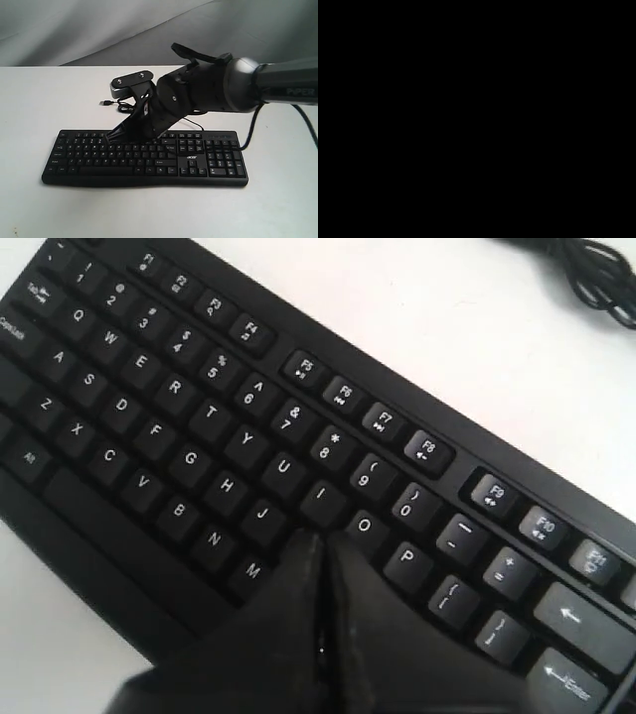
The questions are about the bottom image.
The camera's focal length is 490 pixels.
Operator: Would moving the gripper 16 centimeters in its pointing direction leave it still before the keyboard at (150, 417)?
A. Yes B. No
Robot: B. No
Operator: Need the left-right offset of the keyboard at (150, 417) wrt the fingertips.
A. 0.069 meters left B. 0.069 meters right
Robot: A. 0.069 meters left
